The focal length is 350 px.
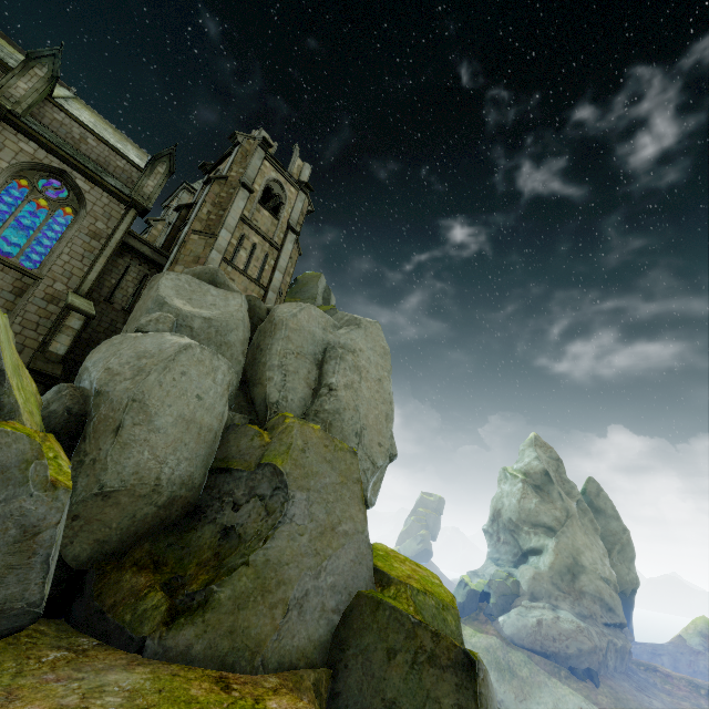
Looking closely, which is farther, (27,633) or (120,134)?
(120,134)

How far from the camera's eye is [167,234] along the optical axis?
78.4 ft

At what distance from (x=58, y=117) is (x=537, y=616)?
5862 centimetres

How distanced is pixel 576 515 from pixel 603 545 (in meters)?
5.81

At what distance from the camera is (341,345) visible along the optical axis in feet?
62.4

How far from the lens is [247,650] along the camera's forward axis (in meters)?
7.80

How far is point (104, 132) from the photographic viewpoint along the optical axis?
24250mm

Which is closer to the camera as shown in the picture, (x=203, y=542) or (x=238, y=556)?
(x=238, y=556)

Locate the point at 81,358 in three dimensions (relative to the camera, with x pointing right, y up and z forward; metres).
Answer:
(-12.81, -0.18, 16.62)

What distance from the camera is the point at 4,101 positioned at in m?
15.8

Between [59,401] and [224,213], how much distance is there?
15.6 m

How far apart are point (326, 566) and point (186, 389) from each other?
6.54m

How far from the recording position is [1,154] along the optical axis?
1559 centimetres

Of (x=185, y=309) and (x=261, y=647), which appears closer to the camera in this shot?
(x=261, y=647)

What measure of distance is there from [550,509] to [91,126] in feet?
209

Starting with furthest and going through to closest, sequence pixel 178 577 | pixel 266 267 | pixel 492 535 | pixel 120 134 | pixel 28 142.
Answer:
pixel 492 535
pixel 120 134
pixel 266 267
pixel 28 142
pixel 178 577

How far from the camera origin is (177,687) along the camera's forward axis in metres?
6.46

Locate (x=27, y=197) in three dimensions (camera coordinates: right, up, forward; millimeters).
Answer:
(-15049, 7206, 16297)

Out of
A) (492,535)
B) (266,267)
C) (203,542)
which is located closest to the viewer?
(203,542)

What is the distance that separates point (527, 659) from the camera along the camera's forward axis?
36.1m

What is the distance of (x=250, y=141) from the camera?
25.6m

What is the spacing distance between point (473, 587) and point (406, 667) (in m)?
43.1

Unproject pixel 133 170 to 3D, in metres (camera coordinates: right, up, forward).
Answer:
(-14.12, 11.78, 22.64)
